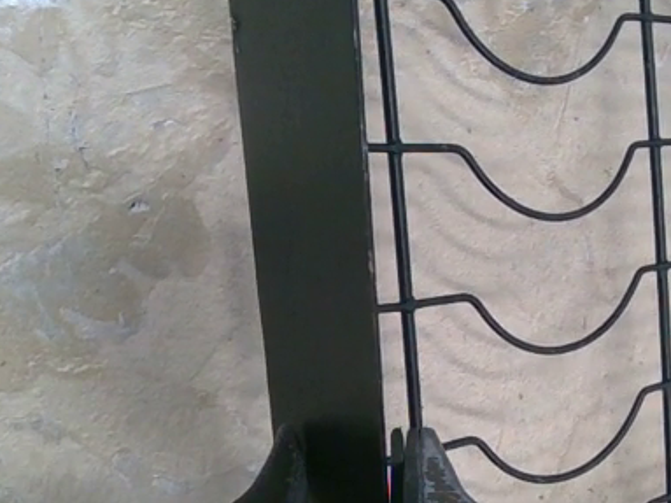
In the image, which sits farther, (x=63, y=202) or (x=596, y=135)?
(x=596, y=135)

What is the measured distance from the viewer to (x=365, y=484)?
0.364ft

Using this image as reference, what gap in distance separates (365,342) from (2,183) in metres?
0.085

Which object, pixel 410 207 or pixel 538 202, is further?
pixel 538 202

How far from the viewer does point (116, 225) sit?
0.553 feet

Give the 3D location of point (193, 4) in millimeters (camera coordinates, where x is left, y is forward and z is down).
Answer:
(31, 176, -54)

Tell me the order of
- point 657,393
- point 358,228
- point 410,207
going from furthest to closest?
1. point 657,393
2. point 410,207
3. point 358,228

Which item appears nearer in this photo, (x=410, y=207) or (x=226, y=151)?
(x=226, y=151)

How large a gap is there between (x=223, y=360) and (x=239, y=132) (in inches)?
2.09

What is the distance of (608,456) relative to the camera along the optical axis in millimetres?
236

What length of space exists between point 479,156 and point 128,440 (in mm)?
118

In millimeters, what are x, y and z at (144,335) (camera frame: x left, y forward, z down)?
(42, 171, 19)

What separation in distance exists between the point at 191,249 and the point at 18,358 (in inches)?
1.67

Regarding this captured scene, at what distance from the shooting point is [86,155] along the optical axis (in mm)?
166

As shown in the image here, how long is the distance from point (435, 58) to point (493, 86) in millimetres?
20

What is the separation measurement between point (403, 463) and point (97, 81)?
103mm

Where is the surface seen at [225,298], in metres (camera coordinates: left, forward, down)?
(0.025, 0.179, 0.011)

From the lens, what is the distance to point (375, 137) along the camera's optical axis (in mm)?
197

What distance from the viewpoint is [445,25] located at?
207 millimetres

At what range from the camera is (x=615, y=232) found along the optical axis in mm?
237

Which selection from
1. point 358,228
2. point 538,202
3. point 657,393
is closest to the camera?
point 358,228

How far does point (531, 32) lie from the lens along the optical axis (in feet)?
0.724

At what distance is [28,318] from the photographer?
6.31 inches
